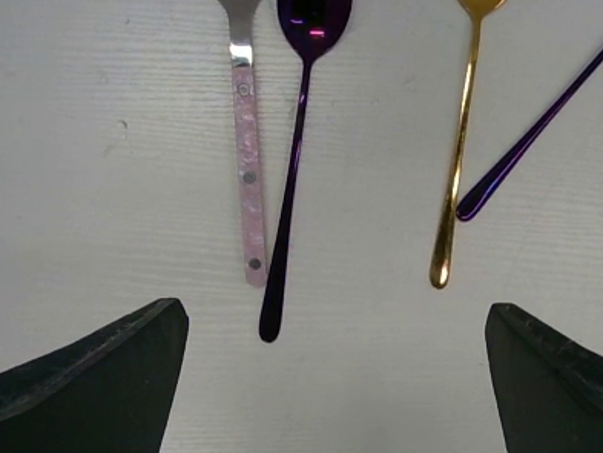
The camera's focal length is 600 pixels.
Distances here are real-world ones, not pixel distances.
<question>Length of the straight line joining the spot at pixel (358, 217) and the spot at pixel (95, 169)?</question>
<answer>5.6 inches</answer>
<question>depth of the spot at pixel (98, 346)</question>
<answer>4.4 inches</answer>
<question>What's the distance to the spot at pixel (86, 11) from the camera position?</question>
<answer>12.8 inches</answer>
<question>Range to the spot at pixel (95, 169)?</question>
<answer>12.9 inches</answer>
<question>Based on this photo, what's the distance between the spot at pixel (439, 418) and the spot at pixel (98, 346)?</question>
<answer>10.3 inches</answer>
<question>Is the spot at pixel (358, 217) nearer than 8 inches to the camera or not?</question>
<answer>no</answer>
